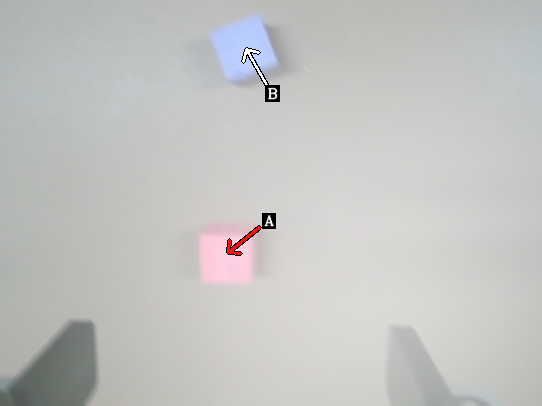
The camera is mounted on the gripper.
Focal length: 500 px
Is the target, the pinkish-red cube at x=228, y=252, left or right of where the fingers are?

Left.

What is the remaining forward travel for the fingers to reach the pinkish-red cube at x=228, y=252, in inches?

About 16.2 in.

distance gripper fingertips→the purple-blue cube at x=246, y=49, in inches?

About 17.3 in.

